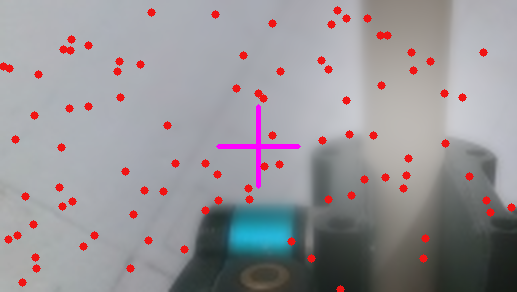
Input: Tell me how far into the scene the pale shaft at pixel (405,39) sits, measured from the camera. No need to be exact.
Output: About 8 cm
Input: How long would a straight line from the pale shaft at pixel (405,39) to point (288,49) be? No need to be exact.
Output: About 11 cm
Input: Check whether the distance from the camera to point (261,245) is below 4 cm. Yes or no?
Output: No
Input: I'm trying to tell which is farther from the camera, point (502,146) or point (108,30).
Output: Point (108,30)
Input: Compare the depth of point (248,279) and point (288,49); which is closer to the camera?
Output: Point (248,279)
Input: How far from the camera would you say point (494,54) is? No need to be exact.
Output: About 17 cm
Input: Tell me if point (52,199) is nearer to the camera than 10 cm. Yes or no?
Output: No
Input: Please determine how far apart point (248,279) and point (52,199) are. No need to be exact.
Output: About 13 cm
